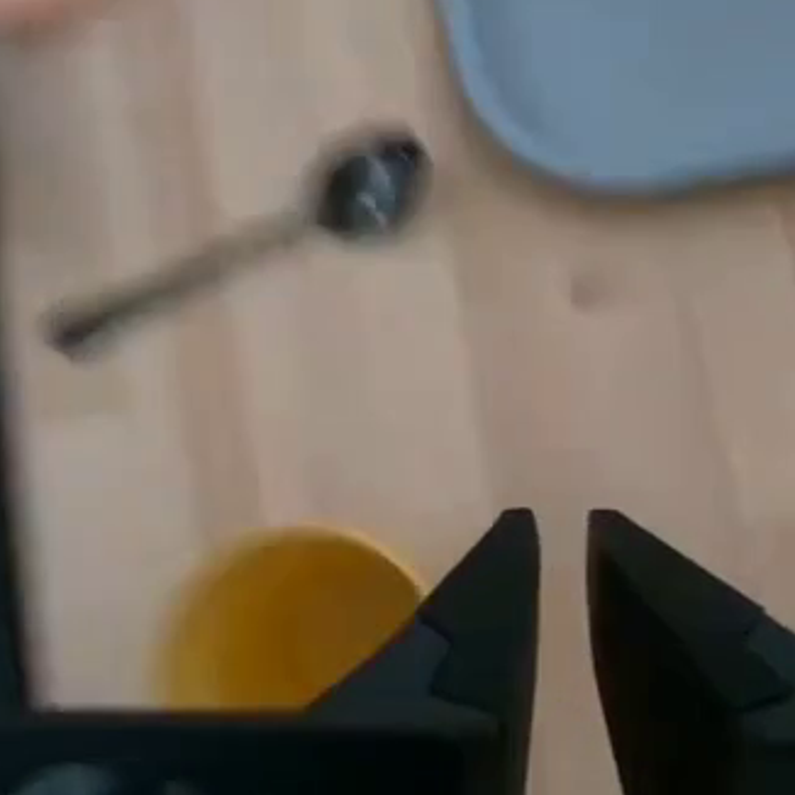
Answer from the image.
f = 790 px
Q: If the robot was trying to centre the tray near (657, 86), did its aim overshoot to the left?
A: yes
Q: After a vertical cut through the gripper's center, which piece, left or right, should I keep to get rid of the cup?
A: right
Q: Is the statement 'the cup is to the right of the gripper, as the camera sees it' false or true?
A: false
